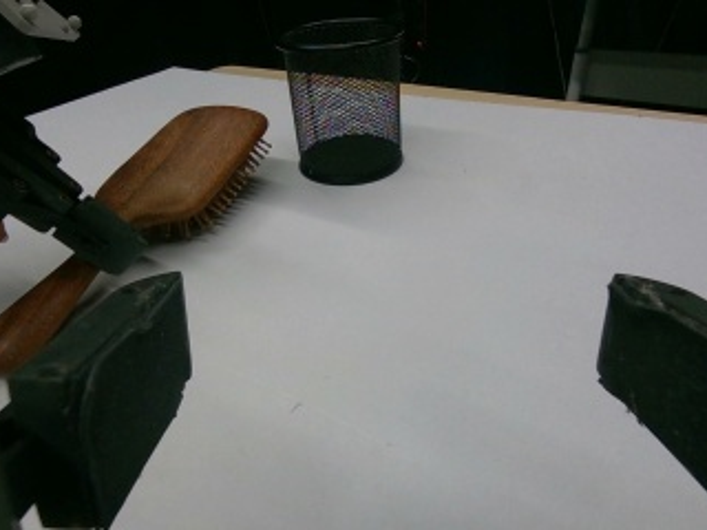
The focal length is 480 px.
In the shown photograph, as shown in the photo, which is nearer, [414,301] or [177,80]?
[414,301]

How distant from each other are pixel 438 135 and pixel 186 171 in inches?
8.63

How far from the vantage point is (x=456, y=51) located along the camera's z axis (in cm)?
193.2

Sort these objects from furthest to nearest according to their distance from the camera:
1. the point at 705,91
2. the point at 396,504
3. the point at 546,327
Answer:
the point at 705,91, the point at 546,327, the point at 396,504

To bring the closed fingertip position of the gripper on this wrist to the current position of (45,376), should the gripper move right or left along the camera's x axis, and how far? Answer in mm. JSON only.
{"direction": "left", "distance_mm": 45}

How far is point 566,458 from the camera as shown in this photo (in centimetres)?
17.2

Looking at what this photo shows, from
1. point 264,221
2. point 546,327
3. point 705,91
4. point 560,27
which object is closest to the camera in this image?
point 546,327

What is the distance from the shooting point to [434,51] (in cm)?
200.7

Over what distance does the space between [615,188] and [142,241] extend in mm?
298

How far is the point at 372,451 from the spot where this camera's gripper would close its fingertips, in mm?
94

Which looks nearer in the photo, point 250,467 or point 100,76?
point 250,467

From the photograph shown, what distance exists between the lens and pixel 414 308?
0.24 m

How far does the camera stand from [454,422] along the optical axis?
188 millimetres

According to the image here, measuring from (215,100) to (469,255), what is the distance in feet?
1.28

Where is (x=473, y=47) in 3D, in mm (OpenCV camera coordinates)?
(470, -851, 1871)

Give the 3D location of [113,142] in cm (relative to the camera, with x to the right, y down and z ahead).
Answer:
(-23.2, -11.9, 46.1)

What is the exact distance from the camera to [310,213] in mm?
327

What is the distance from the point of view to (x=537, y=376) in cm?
20.2

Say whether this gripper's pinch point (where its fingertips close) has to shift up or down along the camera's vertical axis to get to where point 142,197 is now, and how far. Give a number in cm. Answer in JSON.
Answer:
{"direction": "up", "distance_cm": 4.6}

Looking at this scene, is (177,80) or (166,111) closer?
(166,111)

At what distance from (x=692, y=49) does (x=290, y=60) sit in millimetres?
1726

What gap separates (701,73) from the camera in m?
1.33

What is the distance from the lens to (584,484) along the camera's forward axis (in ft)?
0.54

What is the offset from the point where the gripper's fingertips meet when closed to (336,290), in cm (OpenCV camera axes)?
(-1.7, 0.7, 14.6)

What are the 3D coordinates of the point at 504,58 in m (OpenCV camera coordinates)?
(0.572, -0.782, 1.812)

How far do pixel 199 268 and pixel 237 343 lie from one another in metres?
0.07

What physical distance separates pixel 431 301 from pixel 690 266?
138 millimetres
